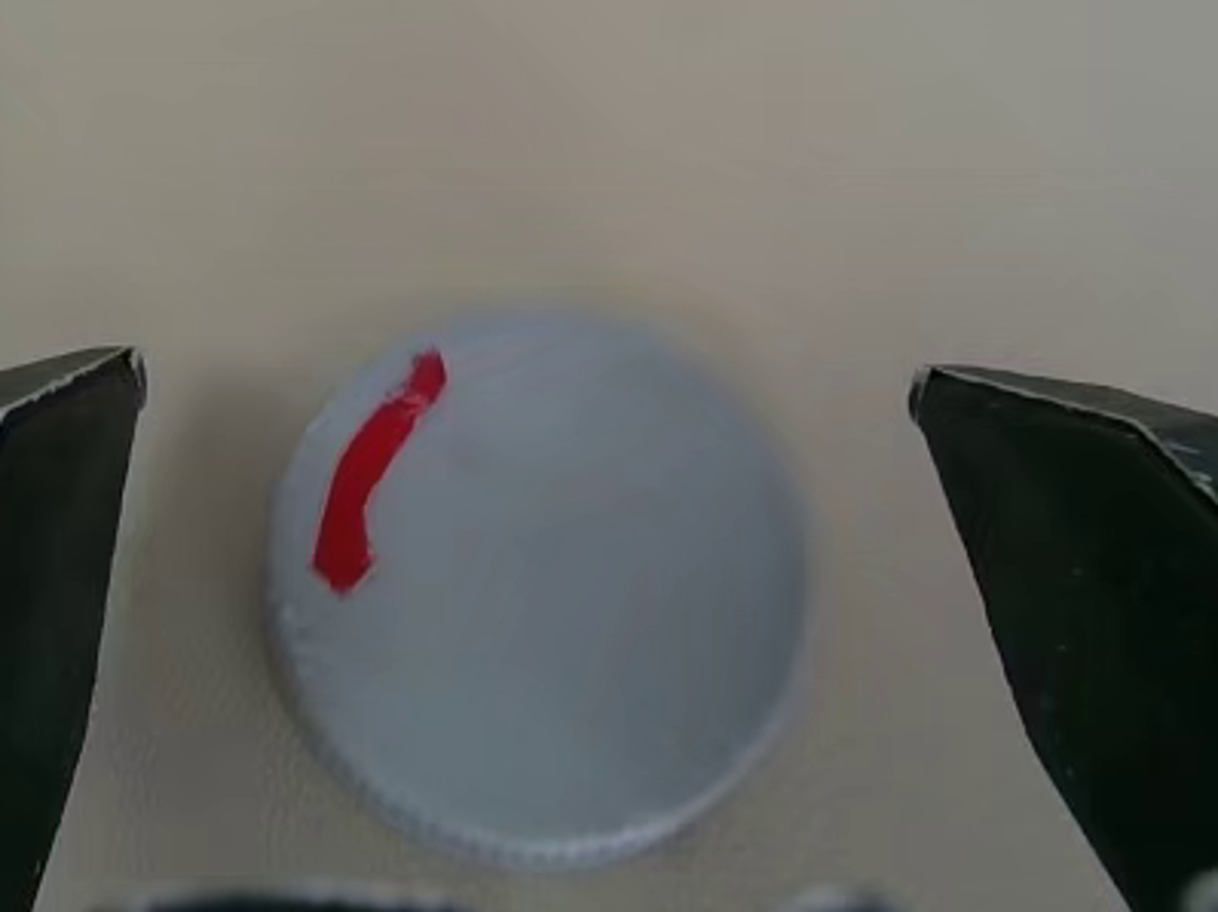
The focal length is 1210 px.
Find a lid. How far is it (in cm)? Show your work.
Position in the image: (537, 579)
Edges: (537, 313), (537, 861)
Apparent size = 861 - 313 = 548 px
Physical size ≈ 4.6 cm
Depth = focal length × physical size / apparent size = 1210 × 4.6 / 548 = 10.2 cm
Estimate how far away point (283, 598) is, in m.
0.10
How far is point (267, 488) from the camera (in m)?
0.11
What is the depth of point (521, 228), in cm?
12.6
